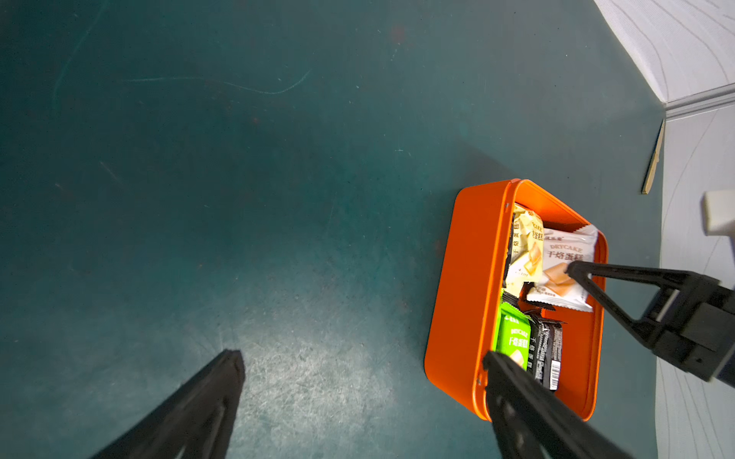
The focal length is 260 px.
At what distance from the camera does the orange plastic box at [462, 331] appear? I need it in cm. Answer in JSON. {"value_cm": 21}
